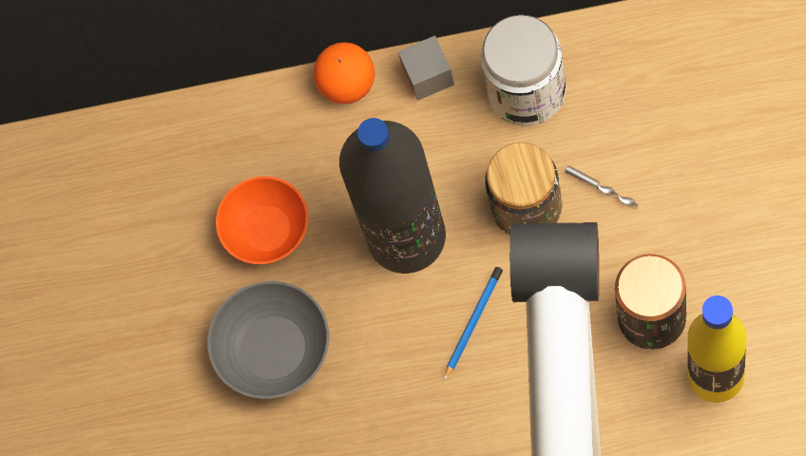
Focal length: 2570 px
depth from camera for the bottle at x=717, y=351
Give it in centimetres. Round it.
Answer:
260 centimeters.
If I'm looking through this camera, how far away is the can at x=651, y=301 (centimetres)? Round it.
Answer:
267 centimeters.
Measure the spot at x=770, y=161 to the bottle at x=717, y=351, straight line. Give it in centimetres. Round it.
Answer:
32 centimeters.
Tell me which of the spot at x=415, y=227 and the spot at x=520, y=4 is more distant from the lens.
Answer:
The spot at x=520, y=4.
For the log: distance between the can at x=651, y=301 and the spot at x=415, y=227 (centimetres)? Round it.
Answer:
26 centimeters.
